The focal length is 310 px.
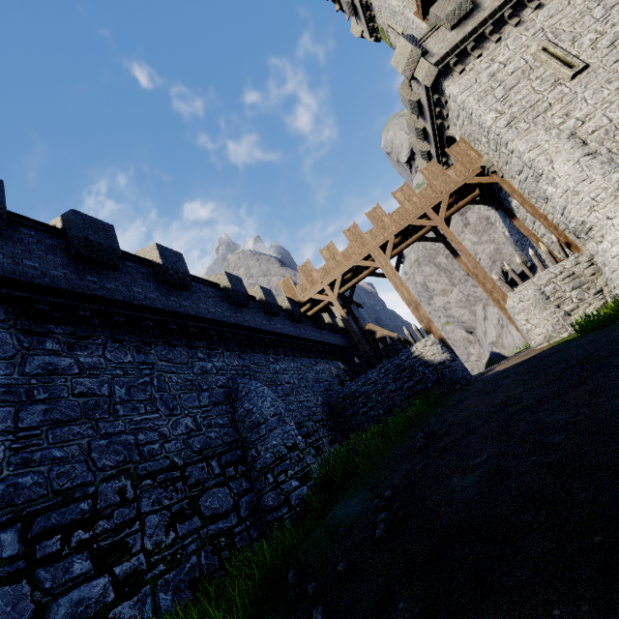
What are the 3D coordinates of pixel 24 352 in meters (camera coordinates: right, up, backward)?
(-6.78, -1.03, -7.37)

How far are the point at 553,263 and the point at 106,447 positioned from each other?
19.8 meters

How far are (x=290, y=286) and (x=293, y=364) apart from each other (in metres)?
6.45

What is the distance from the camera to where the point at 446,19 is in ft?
53.3

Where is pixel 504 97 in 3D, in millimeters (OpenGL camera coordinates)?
(9519, 10369, -15117)

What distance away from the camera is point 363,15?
27.5 meters

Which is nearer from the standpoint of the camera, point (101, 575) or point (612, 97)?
point (101, 575)

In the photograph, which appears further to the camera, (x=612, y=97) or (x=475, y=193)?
(x=475, y=193)

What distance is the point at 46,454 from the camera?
6.59m

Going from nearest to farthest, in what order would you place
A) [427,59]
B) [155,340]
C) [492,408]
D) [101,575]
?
[101,575]
[492,408]
[155,340]
[427,59]

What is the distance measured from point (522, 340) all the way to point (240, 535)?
135ft

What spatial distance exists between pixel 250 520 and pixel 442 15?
24.7 m

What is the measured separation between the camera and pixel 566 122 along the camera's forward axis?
13.7m

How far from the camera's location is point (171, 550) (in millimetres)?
7418

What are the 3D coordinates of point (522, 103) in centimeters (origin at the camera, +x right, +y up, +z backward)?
(1012, 975, -1468)

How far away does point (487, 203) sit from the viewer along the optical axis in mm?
19984

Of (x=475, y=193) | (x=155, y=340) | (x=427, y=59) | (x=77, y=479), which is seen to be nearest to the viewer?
(x=77, y=479)

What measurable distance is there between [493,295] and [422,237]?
19.7 feet

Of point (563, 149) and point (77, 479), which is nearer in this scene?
point (77, 479)

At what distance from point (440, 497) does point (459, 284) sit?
51064 mm

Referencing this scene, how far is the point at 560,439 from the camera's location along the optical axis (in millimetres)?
4793

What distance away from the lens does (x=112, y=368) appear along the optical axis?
8.96 m

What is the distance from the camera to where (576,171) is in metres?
12.9
